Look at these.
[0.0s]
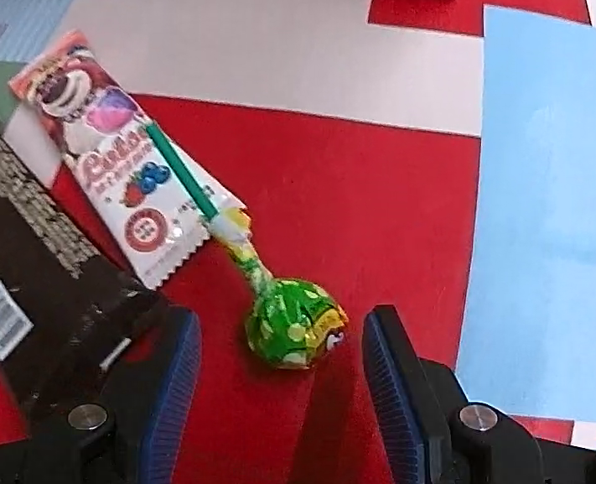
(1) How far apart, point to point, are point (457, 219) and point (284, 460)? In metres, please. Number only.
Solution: 0.089
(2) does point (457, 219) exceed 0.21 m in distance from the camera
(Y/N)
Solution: N
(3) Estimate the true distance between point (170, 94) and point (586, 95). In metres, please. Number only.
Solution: 0.160
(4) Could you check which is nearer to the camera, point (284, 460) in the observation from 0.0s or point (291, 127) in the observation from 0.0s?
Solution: point (284, 460) in the observation from 0.0s
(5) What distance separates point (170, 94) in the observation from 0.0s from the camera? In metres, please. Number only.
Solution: 0.188
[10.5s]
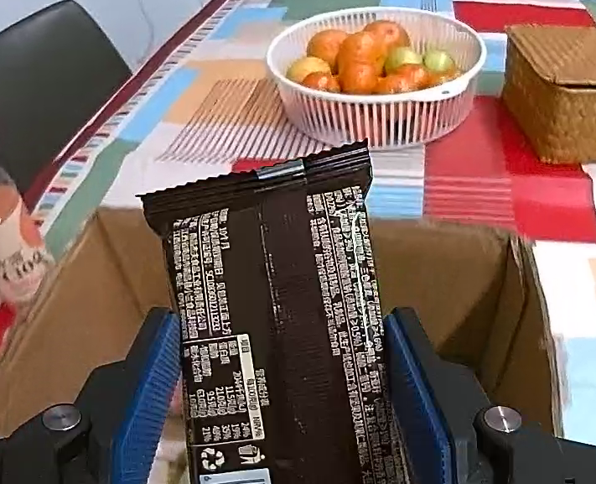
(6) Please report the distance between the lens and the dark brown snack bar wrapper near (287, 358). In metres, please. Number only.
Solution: 0.109
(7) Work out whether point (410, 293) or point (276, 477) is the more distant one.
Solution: point (410, 293)
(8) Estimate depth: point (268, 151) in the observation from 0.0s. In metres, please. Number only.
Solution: 0.174
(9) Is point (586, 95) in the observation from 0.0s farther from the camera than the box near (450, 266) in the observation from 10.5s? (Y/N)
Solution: N
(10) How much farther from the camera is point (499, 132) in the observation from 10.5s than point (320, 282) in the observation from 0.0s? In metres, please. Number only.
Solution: 0.385
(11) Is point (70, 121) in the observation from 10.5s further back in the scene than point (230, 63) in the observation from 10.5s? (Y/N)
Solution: Y
